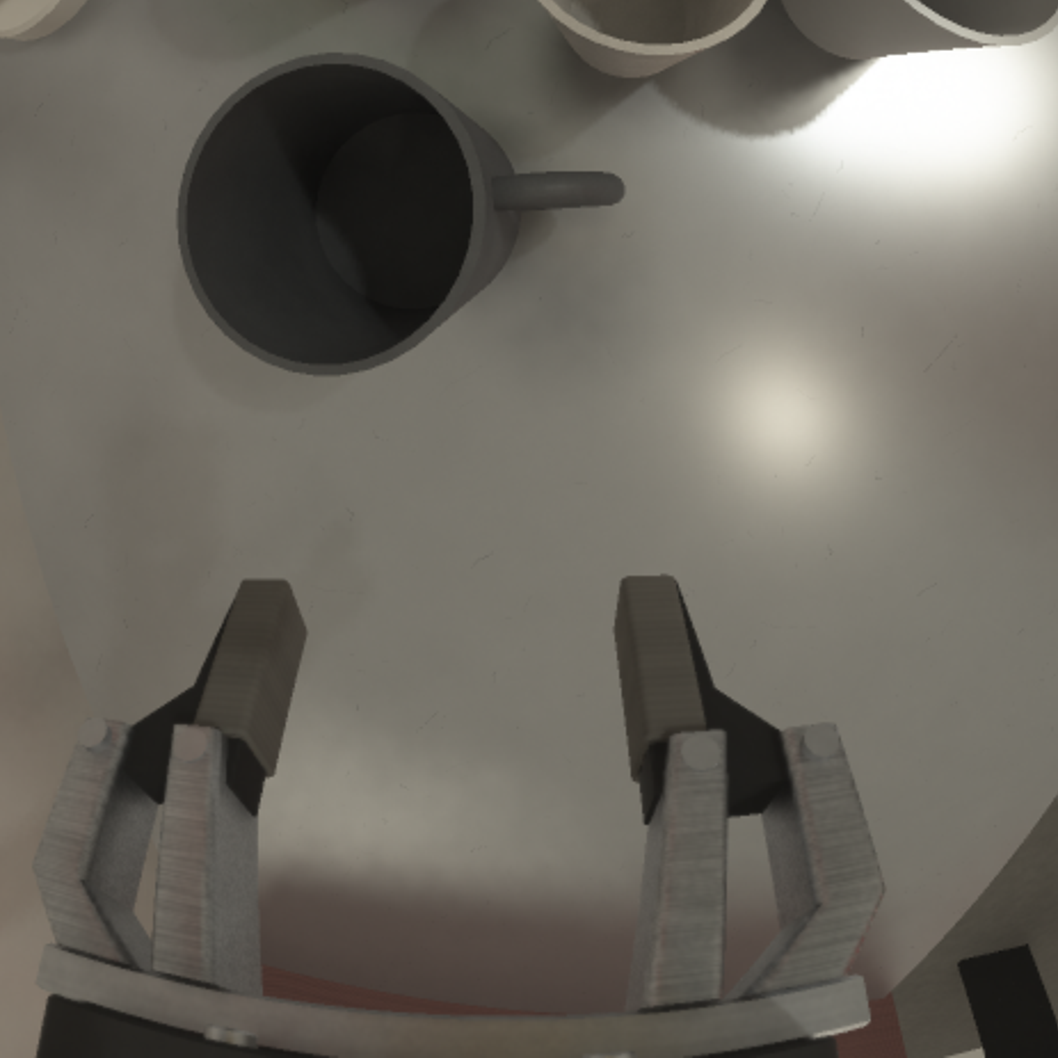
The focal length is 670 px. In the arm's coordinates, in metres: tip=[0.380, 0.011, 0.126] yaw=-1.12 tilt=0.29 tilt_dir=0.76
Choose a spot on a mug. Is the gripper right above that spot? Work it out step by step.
Mug: at (350, 213)
Where the gripper would land: (536, 346)
Error right in the image ≈ -0.073 m
Error up in the image ≈ 0.059 m
Image right, in the arm's axes = (cos(yaw), sin(yaw)) = (cos(-1.12), sin(-1.12)) = (0.436, -0.900)
Image up, in the arm's axes = (-sin(yaw), cos(yaw)) = (0.900, 0.436)
Move = error right × image right + error up × image up = -0.073 × (0.436, -0.900) + 0.059 × (0.900, 0.436) = (0.021, 0.091) m
Goal = tip + move = (0.380, 0.011) + (0.021, 0.091) = (0.401, 0.102) m
Length of the move = √(0.021² + 0.091²) = 0.093 m
Lined up (within 0.02 m)? 0.093 ≥ 0.02, so no
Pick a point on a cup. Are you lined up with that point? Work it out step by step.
Cup: at (647, 7)
Where the gripper would land: (536, 346)
Error right in the image ≈ 0.045 m
Error up in the image ≈ 0.138 m
Image right, in the arm's axes = (cos(yaw), sin(yaw)) = (cos(-1.12), sin(-1.12)) = (0.436, -0.900)
Image up, in the arm's axes = (-sin(yaw), cos(yaw)) = (0.900, 0.436)
Move = error right × image right + error up × image up = 0.045 × (0.436, -0.900) + 0.138 × (0.900, 0.436) = (0.144, 0.020) m
Goal = tip + move = (0.380, 0.011) + (0.144, 0.020) = (0.524, 0.031) m
Length of the move = √(0.144² + 0.020²) = 0.145 m
Lined up (within 0.02 m)? 0.145 ≥ 0.02, so no
